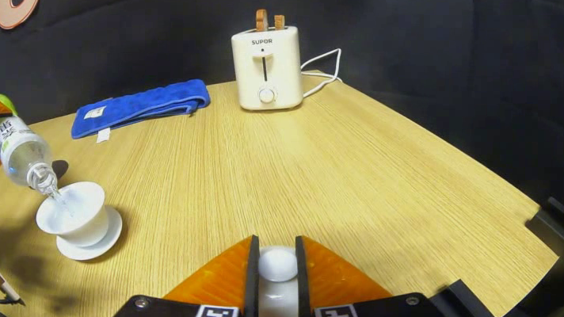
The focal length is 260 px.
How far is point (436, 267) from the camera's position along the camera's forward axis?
16.9 cm

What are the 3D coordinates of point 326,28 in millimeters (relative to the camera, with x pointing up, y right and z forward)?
(449, 144, 685)

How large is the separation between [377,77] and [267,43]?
20.24 inches

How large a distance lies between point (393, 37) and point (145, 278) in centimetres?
90.3

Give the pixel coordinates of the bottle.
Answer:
(20, 153)

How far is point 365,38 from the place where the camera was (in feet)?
2.394

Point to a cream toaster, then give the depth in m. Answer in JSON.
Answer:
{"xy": [265, 71], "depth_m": 0.469}

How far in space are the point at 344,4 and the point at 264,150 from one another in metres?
0.625

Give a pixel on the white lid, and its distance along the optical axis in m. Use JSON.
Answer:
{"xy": [277, 265], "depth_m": 0.129}

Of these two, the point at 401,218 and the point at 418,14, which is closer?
the point at 401,218

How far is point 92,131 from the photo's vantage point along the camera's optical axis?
18.68 inches

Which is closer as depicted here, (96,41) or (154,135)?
(154,135)

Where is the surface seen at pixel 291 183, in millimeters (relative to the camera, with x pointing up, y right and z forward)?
(-34, 11, 302)

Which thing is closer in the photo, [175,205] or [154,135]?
[175,205]

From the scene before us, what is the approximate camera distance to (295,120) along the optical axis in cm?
47.1

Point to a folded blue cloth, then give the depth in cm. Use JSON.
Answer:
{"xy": [137, 107], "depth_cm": 53.7}

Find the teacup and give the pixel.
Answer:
(78, 216)

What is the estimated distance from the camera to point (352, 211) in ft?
0.821

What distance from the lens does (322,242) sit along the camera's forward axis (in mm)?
217

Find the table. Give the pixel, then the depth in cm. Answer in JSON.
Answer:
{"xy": [367, 186], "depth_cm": 28.4}

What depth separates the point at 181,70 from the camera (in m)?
0.655

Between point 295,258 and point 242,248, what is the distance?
0.030 meters

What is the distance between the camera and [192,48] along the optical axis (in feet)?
2.041
